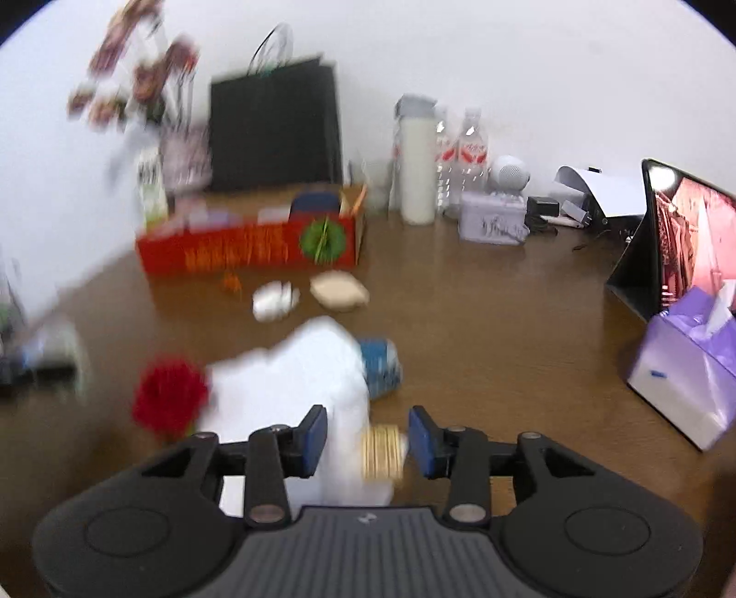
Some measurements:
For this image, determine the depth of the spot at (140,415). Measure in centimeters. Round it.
It's roughly 18cm from the lens.
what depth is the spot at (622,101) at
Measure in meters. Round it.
It's about 0.47m away.
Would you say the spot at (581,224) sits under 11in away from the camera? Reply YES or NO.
NO
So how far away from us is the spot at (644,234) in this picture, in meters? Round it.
Maybe 0.28m.
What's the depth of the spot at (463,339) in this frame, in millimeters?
I'd say 284mm.
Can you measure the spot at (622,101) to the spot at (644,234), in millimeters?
Just about 497mm.
